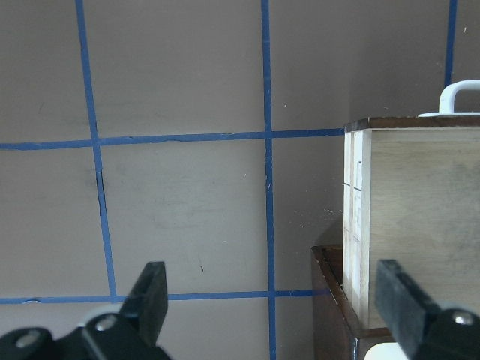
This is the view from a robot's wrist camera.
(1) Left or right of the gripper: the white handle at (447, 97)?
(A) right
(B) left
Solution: (A)
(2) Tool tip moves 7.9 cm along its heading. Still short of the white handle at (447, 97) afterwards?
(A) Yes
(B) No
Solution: (A)
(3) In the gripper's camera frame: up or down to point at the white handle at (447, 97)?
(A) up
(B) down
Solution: (A)
